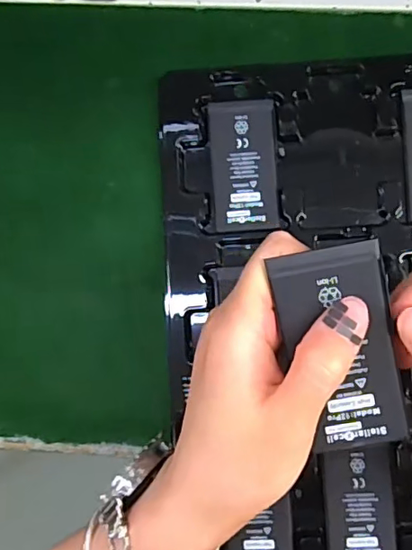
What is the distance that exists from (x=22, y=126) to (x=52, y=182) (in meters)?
0.045

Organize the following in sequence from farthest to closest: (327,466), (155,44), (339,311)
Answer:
1. (155,44)
2. (327,466)
3. (339,311)

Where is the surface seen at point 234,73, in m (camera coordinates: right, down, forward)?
(0.019, -0.132, 0.351)

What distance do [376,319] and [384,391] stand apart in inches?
1.23

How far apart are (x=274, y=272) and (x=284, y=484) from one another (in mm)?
84

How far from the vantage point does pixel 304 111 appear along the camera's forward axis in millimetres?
346

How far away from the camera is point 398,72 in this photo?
0.335 metres

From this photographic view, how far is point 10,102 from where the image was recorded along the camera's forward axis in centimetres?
39.3

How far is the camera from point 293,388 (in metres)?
0.199

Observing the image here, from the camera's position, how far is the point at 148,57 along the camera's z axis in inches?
14.98

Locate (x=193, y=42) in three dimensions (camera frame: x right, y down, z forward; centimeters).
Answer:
(-0.7, -16.0, 37.3)

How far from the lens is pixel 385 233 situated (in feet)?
1.089

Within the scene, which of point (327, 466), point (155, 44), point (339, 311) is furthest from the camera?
point (155, 44)

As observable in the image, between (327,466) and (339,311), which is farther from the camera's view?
(327,466)

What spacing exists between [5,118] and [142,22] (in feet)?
0.381

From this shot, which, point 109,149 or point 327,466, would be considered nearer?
point 327,466

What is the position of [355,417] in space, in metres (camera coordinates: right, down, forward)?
(0.062, 0.059, 0.218)

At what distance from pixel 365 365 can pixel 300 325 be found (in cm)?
3.2

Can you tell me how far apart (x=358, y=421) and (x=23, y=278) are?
0.259m

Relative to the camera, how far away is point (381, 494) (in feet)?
1.077

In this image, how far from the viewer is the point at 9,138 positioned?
0.394 meters

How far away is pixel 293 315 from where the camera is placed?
211 millimetres
